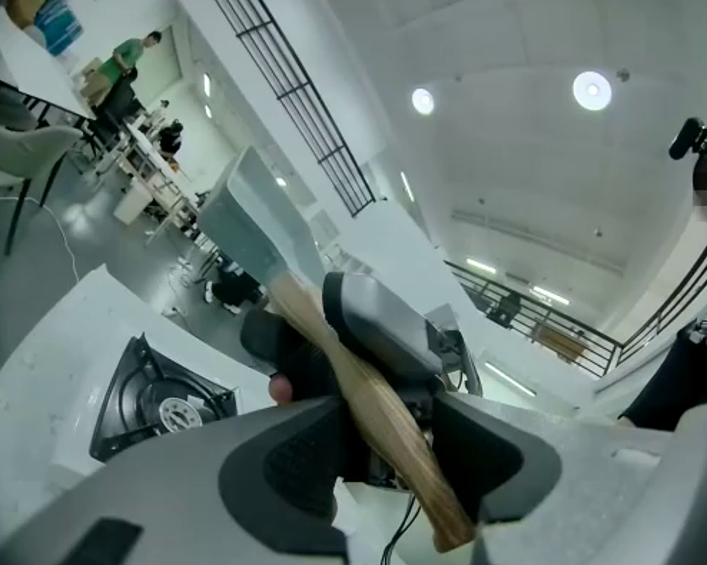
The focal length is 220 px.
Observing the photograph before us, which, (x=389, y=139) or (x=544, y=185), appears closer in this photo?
(x=544, y=185)

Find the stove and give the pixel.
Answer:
(152, 396)

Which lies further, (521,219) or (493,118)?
(521,219)

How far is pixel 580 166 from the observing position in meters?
2.590

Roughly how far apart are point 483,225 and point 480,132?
2.892 m

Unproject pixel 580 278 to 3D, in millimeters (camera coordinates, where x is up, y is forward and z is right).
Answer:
(145, 4028, 6189)

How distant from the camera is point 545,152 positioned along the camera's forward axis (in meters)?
3.019

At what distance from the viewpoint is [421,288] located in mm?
3074

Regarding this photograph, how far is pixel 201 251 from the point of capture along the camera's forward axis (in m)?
3.751

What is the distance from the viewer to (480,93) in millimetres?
3195

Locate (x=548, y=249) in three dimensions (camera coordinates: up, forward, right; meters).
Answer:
(0.945, 4.437, 5.274)

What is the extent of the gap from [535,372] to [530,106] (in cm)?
530.4

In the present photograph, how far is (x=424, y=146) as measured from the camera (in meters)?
5.358

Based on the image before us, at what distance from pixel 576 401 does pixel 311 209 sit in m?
6.818

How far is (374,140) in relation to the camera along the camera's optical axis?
495.9cm

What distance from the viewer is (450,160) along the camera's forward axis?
5.169 metres

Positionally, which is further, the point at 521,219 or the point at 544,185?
the point at 521,219

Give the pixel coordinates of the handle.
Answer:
(381, 419)

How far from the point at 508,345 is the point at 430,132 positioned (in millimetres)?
5633
